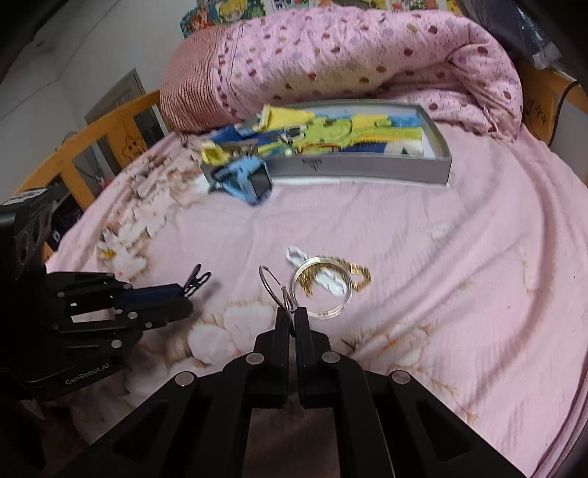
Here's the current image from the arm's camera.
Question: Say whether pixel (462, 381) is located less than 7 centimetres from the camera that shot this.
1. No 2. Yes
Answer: 1.

